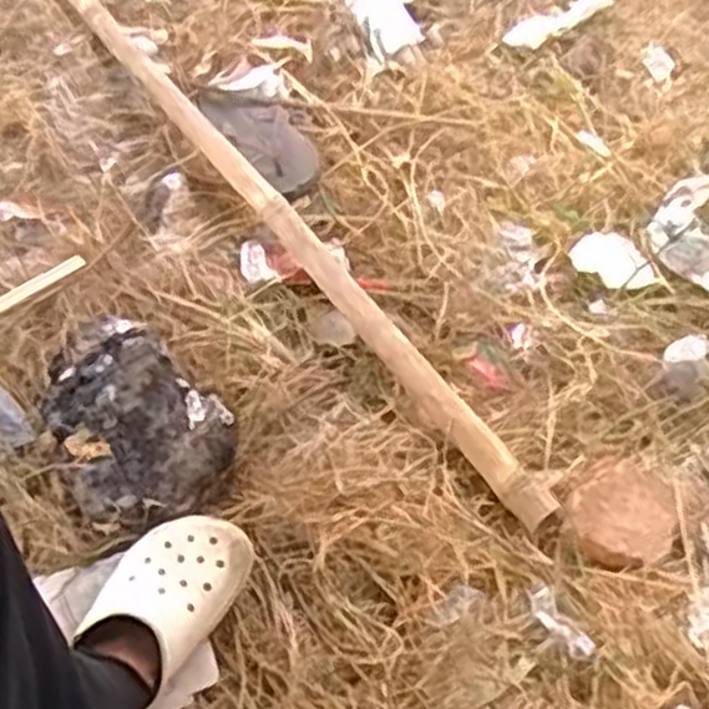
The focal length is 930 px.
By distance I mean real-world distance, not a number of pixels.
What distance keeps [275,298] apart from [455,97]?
0.459m

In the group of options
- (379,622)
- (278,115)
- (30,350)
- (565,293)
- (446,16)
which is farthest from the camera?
(446,16)

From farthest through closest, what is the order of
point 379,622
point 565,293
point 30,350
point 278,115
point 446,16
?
point 446,16
point 278,115
point 565,293
point 30,350
point 379,622

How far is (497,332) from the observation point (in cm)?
111.4

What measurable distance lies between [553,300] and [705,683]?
1.523ft

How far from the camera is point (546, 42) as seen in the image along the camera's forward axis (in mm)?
1421

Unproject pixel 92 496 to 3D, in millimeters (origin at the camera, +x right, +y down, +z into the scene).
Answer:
(-249, 135, 870)

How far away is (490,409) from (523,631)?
260mm

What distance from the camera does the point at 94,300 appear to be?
1.085 metres

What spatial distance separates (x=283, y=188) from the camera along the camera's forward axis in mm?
1212

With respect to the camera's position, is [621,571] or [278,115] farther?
[278,115]

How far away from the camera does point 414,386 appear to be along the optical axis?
101.0 cm

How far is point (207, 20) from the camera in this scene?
1.454 meters

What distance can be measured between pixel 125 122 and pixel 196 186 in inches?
6.85

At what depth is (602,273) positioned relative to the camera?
3.839 feet

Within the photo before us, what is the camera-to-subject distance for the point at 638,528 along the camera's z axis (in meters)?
0.916

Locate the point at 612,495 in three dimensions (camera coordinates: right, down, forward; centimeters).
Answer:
(24.6, 13.5, 92.3)

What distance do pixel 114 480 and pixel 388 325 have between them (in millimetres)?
340

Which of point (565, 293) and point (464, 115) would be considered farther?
point (464, 115)

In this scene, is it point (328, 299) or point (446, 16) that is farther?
point (446, 16)

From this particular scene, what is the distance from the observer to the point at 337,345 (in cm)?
108.9

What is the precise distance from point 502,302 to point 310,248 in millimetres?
240

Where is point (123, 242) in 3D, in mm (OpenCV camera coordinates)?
(-291, -142, 1152)
